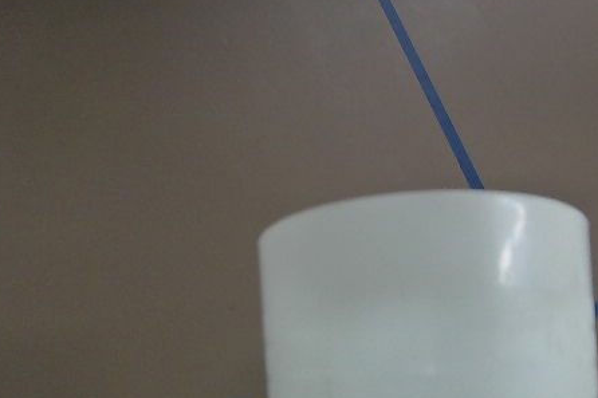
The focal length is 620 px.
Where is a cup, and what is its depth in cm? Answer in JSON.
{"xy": [432, 346], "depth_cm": 9.6}
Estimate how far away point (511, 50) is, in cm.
51.1
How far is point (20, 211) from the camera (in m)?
0.34
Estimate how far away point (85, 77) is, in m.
0.40
